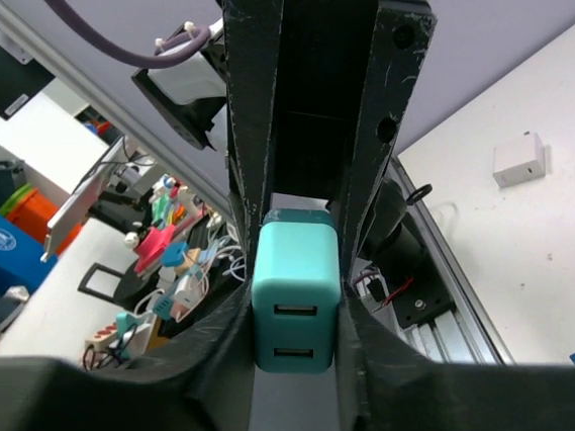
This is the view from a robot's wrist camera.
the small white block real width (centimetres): 7.5
